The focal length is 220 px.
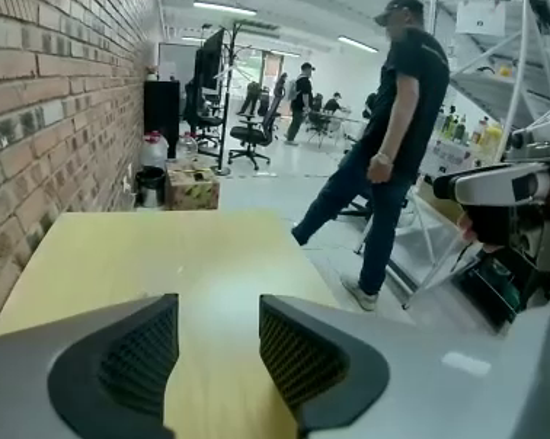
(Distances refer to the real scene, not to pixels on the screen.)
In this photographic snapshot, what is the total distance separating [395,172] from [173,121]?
2.125m

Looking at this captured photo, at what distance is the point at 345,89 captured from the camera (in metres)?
4.451

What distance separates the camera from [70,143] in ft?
1.426

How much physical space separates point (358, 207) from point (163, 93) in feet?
7.855

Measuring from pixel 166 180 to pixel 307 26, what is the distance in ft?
14.609

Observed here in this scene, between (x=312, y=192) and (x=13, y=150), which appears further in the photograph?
(x=312, y=192)

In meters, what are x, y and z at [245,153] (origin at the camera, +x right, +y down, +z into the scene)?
(-0.394, -0.924, 2.950)

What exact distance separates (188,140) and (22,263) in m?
2.169

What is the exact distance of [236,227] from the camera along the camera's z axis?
55.2cm

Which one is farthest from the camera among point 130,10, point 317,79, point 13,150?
point 317,79

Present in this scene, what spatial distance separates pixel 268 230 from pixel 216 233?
138 mm

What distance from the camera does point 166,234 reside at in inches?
18.25

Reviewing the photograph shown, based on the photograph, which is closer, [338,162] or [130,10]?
[130,10]

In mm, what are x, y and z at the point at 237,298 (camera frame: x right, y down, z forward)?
(-62, 143, 383)

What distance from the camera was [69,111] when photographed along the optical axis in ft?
1.307

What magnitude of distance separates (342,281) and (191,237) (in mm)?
1287

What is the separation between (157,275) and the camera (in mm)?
369

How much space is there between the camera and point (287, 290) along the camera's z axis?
0.429 meters

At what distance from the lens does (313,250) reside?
1.726m

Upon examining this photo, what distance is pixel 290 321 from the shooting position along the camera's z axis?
0.081 m

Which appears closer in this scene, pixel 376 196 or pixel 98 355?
pixel 98 355

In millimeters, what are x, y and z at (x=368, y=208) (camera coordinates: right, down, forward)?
(912, -92, 2153)

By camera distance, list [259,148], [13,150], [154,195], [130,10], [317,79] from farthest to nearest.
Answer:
[317,79]
[259,148]
[154,195]
[130,10]
[13,150]
